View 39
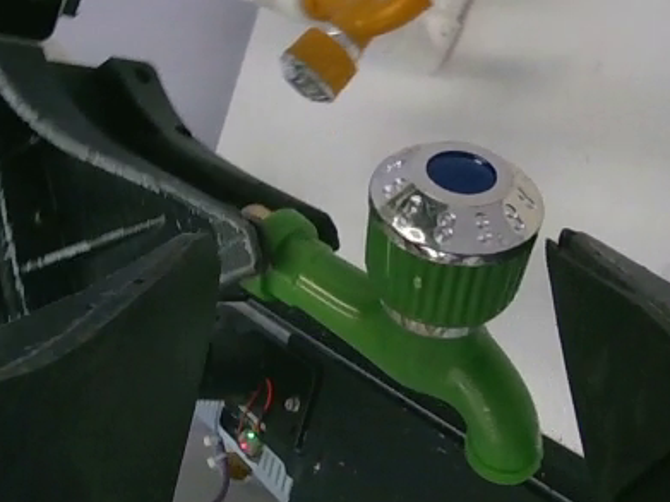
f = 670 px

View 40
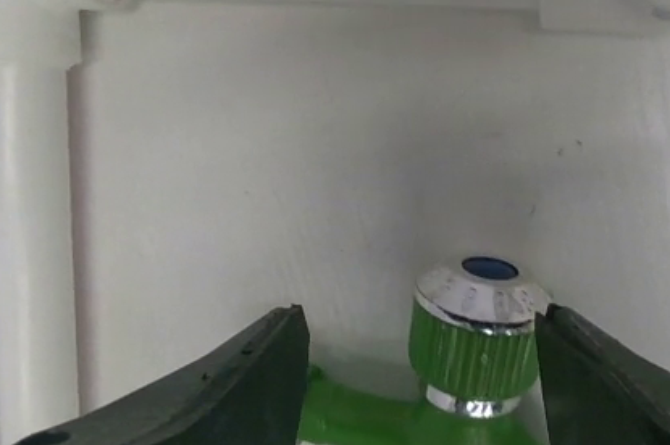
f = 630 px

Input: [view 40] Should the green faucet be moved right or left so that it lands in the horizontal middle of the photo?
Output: Left
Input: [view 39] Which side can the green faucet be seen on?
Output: Right
